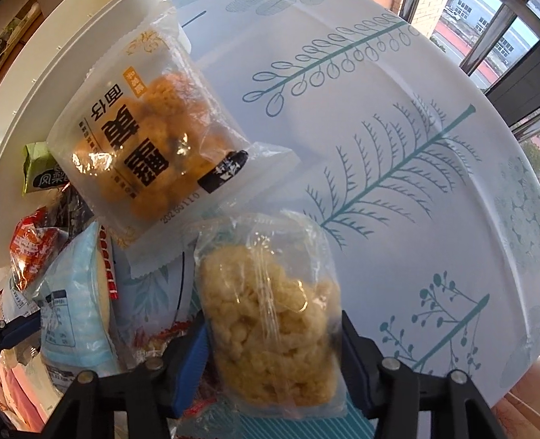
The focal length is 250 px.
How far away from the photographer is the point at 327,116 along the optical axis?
5.27 inches

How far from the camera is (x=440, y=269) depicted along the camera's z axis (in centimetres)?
11.3

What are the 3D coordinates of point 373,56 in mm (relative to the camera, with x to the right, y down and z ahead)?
(69, -114, 132)

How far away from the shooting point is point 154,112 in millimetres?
90

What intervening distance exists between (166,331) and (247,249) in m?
0.086

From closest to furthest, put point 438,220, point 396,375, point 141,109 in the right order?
point 396,375
point 141,109
point 438,220

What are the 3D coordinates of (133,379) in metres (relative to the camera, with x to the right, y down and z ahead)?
(-0.046, 0.051, 0.060)

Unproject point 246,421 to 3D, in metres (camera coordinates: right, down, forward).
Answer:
(-0.016, 0.132, 0.123)

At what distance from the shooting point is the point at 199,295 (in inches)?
4.22

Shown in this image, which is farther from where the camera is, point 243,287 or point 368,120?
point 368,120

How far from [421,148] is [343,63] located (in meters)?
0.074

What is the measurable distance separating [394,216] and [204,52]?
0.583ft

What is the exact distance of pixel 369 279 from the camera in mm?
120

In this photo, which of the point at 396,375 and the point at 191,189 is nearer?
the point at 396,375

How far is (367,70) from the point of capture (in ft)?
0.433

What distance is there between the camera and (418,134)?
0.401 feet

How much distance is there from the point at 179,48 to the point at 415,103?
0.443 ft

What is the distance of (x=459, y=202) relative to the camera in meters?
0.114

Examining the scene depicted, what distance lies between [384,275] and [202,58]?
0.194 meters

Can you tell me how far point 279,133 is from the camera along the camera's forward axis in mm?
139

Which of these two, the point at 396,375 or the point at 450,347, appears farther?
the point at 450,347

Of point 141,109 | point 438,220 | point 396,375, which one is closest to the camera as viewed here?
point 396,375

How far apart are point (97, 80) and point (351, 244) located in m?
0.160
